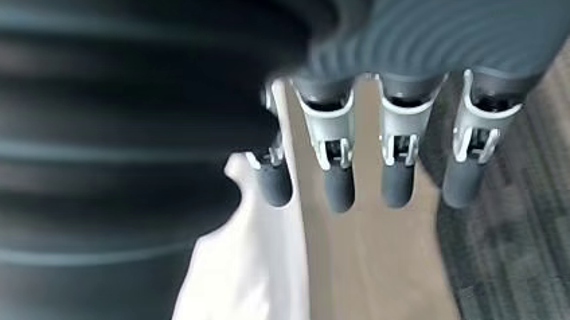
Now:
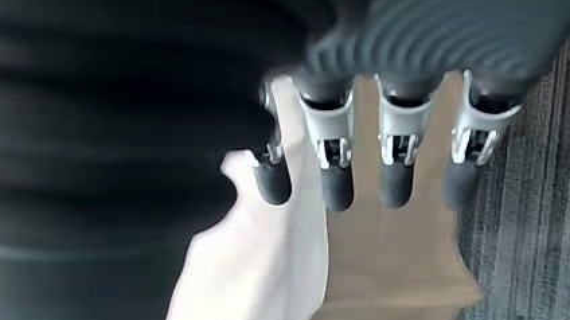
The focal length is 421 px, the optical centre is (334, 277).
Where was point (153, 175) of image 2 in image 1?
on the gripper
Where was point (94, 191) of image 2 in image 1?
on the gripper
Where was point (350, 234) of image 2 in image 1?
out of view
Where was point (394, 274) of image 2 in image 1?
out of view
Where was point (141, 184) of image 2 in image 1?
on the gripper
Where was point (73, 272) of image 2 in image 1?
on the gripper
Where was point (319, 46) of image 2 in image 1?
on the gripper
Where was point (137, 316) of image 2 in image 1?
on the gripper
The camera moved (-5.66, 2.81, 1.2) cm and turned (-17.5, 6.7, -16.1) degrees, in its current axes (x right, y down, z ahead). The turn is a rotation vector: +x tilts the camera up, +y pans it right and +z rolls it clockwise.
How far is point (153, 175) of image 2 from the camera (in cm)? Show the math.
In image 1: it moves with the camera, so can't triangulate
Depth by eye ≈ 5.7 cm
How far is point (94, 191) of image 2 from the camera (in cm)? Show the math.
In image 1: it moves with the camera, so can't triangulate
Depth by eye ≈ 5.3 cm
